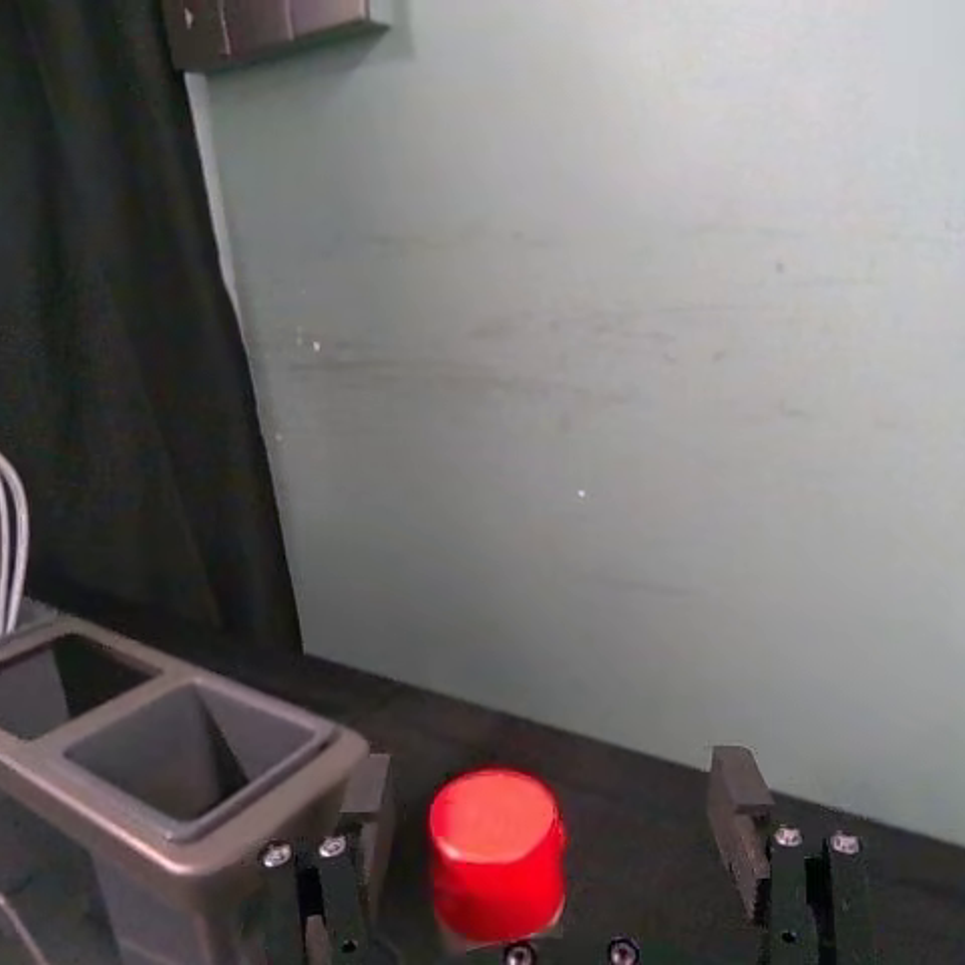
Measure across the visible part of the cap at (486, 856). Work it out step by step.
Actual size ~ 3.0 cm
Edges: (432, 861), (566, 851)
Size in pixels = sqrt((566 - 432)**2 + (861 - 851)**2) = 134 px
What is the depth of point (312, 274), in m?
0.861
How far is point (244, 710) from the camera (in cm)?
23.4
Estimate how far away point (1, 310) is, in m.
0.794
